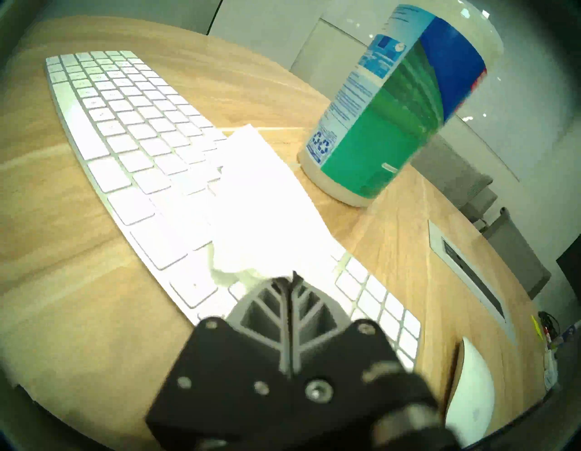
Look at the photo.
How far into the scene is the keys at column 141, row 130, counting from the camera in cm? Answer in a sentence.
The distance from the camera to the keys at column 141, row 130 comes out to 14.2 centimetres.
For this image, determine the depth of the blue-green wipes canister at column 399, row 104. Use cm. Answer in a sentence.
In camera coordinates, the blue-green wipes canister at column 399, row 104 has a depth of 17.1 centimetres.
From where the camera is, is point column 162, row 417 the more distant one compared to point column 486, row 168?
No
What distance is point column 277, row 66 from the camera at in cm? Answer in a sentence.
Point column 277, row 66 sits 75.6 centimetres from the camera.
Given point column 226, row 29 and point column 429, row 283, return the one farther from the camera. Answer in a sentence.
From the camera's viewpoint, the farther of point column 226, row 29 and point column 429, row 283 is point column 226, row 29.
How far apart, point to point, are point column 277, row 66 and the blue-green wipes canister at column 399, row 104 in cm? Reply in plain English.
Straight-line distance, point column 277, row 66 to the blue-green wipes canister at column 399, row 104: 76.0 centimetres.
